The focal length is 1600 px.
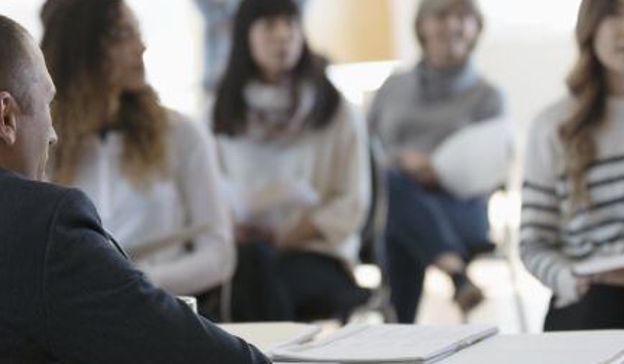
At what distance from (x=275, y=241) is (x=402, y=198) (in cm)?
66

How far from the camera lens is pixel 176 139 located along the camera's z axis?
3380 millimetres

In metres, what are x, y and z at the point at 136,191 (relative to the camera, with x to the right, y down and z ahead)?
(-0.37, 0.02, 3.34)

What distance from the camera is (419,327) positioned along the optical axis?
212 cm

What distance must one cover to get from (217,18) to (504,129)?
1.75 metres

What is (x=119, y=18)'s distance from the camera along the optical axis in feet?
10.8

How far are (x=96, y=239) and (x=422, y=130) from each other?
3.53 metres

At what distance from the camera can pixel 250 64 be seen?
169 inches

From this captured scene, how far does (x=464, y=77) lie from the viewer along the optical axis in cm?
501

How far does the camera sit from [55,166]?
3287 mm

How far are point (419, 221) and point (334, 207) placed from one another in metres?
0.50

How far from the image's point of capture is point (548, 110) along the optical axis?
10.4ft

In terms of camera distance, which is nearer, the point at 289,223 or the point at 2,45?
the point at 2,45

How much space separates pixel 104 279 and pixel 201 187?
190 cm

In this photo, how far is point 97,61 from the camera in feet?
10.7

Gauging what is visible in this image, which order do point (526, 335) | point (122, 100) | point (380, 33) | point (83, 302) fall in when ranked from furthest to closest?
point (380, 33), point (122, 100), point (526, 335), point (83, 302)

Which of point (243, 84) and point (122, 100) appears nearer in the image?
point (122, 100)

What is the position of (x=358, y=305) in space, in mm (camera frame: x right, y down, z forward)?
(118, 310, 4035)

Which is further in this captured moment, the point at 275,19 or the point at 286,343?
the point at 275,19

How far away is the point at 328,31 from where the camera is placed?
9.54 metres

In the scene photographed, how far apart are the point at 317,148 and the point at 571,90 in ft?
4.01

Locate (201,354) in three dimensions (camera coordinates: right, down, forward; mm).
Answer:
(-103, 161, 1505)

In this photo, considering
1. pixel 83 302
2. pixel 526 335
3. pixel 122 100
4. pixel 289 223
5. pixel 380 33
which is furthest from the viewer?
pixel 380 33
